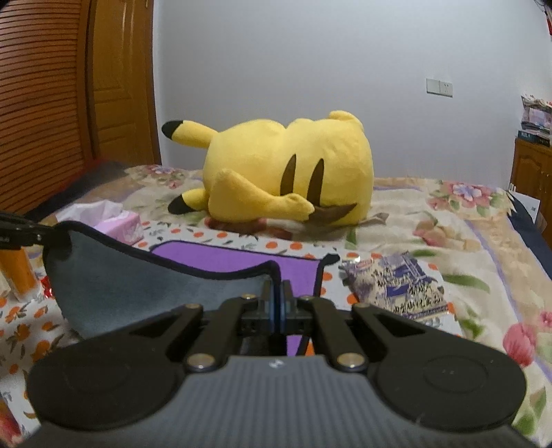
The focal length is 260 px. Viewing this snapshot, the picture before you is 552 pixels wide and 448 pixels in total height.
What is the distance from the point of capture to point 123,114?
1.427 m

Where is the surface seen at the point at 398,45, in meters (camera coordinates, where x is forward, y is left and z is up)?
(1.085, -0.708, 1.057)

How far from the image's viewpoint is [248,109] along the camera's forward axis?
5.064 feet

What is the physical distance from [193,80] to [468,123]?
1858 mm

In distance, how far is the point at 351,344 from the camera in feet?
0.206

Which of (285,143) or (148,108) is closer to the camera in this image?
(285,143)

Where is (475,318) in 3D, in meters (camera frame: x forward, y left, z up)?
(0.253, -0.270, -0.126)

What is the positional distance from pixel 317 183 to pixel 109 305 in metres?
0.399

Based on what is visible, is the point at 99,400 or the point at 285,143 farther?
the point at 285,143

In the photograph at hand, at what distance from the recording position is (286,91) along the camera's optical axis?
4.668ft

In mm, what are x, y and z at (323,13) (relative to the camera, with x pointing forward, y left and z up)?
(1125, -279, 1286)

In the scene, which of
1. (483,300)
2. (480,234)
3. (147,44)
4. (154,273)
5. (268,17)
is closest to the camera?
(154,273)

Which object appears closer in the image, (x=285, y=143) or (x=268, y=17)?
(x=285, y=143)

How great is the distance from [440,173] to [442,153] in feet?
0.427

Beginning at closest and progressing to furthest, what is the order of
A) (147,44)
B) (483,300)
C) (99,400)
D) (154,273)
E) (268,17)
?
(99,400)
(154,273)
(483,300)
(268,17)
(147,44)

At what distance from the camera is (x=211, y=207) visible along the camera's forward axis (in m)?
0.511

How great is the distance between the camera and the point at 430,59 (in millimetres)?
1055

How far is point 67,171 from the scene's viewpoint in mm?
705

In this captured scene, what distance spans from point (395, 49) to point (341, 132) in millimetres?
1197

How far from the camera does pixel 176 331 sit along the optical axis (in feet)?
0.223

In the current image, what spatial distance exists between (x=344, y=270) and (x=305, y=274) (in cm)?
6.2

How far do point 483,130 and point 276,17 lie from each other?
146.6 centimetres

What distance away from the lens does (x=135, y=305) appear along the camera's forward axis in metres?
0.185
